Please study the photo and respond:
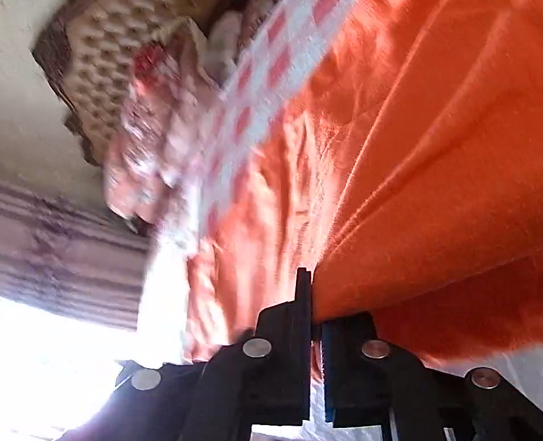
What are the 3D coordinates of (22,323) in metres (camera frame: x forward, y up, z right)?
(2.225, -0.855, -2.025)

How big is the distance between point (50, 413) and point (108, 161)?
6.849 feet

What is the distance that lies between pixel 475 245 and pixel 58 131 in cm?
278.0

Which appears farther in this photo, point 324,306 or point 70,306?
point 70,306

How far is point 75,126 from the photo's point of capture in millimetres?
2151

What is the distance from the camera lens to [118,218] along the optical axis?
2.838m

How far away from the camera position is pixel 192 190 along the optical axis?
4.449 ft

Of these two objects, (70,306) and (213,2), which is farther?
(70,306)

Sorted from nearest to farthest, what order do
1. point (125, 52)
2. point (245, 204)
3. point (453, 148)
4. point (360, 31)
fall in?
point (453, 148) < point (360, 31) < point (245, 204) < point (125, 52)

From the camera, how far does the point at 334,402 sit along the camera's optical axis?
2.62 inches

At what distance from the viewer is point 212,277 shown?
463 mm

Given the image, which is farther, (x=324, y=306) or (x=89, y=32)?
(x=89, y=32)

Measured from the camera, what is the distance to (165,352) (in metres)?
1.269

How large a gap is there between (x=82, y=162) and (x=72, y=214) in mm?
449

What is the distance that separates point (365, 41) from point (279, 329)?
0.641 feet

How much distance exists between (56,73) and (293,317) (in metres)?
2.280

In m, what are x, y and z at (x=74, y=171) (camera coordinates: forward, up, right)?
(2.657, 0.382, -1.695)

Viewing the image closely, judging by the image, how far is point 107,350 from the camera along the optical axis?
2552 millimetres

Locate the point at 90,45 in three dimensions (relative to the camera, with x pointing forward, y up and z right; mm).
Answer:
(1568, 922, -1024)

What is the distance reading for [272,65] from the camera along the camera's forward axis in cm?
43.4

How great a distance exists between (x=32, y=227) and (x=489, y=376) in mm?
3096

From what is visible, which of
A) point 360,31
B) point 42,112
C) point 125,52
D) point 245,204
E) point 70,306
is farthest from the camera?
point 70,306

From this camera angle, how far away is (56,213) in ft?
8.405
